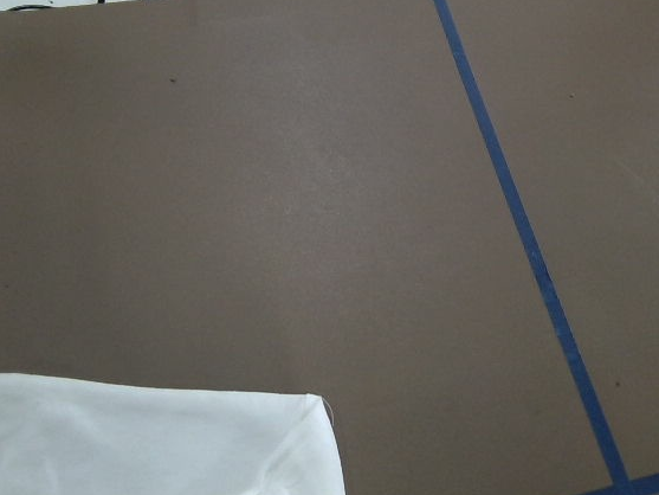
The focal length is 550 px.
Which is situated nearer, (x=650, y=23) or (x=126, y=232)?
(x=126, y=232)

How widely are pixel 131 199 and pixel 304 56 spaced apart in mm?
166

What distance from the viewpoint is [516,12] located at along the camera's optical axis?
0.447 metres

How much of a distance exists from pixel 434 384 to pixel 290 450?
0.092 metres

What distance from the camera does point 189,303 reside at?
32.4cm

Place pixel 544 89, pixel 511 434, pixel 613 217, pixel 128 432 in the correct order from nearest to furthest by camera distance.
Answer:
pixel 128 432, pixel 511 434, pixel 613 217, pixel 544 89

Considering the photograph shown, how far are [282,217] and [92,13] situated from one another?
216 mm

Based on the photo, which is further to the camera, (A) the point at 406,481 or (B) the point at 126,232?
(B) the point at 126,232

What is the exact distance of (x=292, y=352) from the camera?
318 mm

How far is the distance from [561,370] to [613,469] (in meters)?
0.060

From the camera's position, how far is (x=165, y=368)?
30.7 cm

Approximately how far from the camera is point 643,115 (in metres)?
0.416

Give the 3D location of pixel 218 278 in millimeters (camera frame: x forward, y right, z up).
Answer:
(332, -68, -19)

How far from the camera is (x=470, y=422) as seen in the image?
31.2 centimetres

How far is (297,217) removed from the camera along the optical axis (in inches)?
13.93

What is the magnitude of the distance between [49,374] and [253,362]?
0.370ft

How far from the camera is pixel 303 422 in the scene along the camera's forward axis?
0.979 ft

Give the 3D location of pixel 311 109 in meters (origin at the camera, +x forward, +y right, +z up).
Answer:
(0.389, -0.013, 0.097)

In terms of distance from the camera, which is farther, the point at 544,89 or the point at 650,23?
the point at 650,23

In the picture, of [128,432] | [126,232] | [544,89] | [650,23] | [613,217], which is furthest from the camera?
[650,23]

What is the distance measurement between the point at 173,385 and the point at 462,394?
16.5 cm

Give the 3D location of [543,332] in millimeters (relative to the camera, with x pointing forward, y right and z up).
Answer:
(338, 132, -52)

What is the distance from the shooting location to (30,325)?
310 mm
